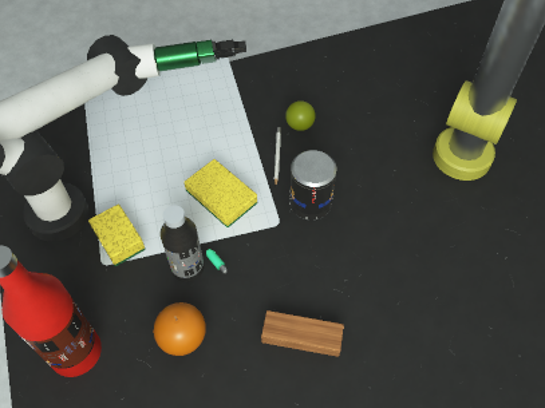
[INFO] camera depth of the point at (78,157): 108.0 cm
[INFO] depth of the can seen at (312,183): 91.3 cm
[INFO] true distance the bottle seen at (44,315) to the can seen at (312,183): 42.9 cm
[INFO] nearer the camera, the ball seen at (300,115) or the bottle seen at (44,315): The bottle
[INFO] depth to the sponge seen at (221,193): 100.2 cm
